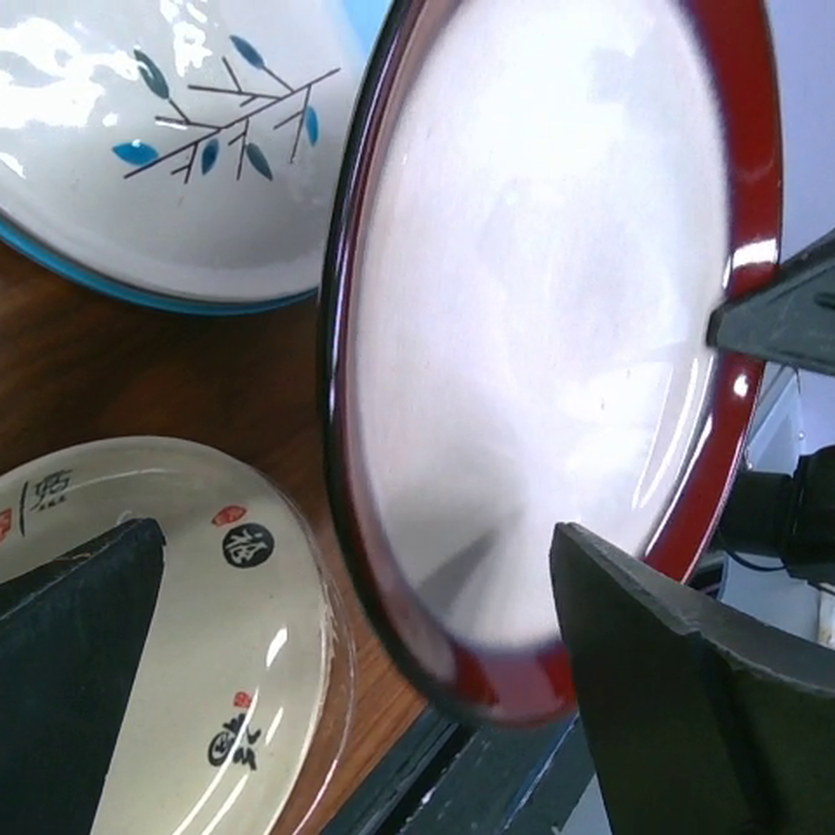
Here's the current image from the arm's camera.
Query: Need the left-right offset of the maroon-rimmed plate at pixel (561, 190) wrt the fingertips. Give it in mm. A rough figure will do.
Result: Right by 51 millimetres.
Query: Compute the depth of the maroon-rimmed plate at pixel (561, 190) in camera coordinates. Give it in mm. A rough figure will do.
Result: 170 millimetres.
